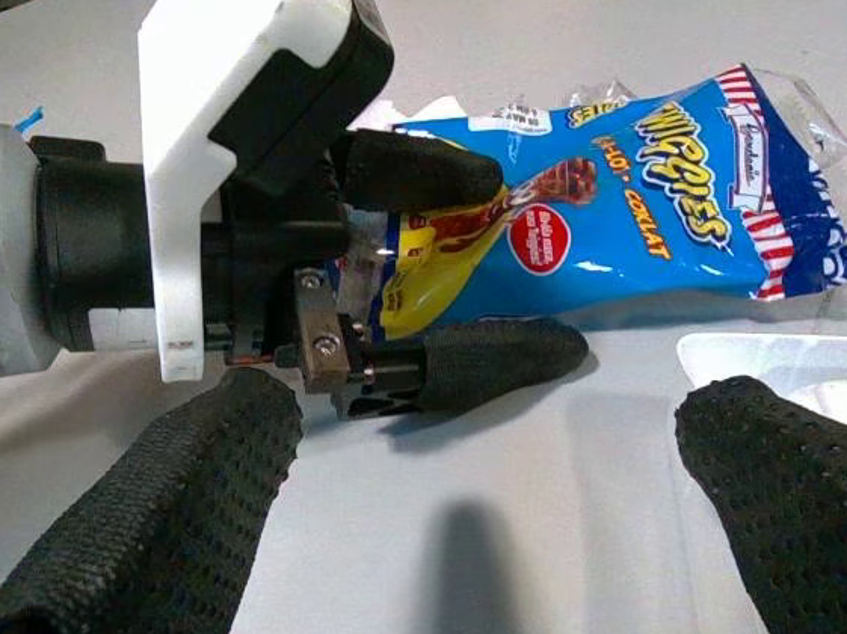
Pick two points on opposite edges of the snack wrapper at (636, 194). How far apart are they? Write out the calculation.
Physical span ≈ 13.2 cm
Edges: (389, 219), (822, 176)
Apparent span = √((822 − 389)² + (219 − 176)²) = 435 px
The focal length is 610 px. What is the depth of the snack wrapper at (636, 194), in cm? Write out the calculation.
Depth = focal length × physical span ÷ apparent span = 610 × 13.2 ÷ 435 = 18.5 cm
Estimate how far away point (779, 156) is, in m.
0.181
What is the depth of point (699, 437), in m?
0.097
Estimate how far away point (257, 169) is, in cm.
12.1
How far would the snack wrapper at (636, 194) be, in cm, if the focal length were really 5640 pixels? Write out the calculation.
Depth = focal length × physical span ÷ apparent span = 5640 × 13.2 ÷ 435 = 171.1 cm
